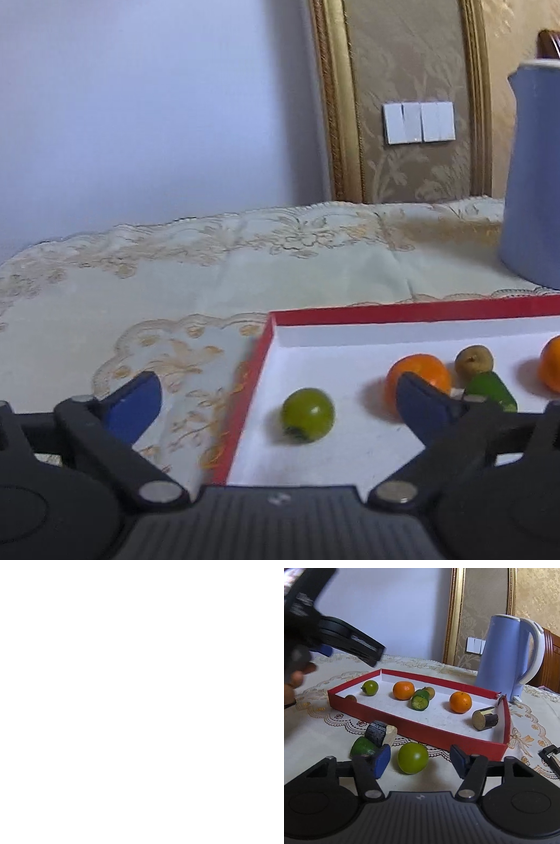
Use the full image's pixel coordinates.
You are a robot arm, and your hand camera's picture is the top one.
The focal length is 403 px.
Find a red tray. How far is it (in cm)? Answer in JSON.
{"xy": [442, 311], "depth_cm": 30.7}
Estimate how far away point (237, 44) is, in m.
0.795
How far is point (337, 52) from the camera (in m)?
0.727
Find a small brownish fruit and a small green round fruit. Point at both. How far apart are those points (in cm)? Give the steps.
Small brownish fruit: at (472, 361), depth: about 25.4 cm
Small green round fruit: at (308, 415), depth: about 23.4 cm
Gap in the image plane: about 12.0 cm
Depth gap = 25.4 - 23.4 = 2.0 cm
Distance = sqrt(gap in the image plane^2 + depth gap^2) = sqrt(12.0^2 + 2.0^2) = 12.2 cm
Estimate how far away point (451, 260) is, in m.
0.439
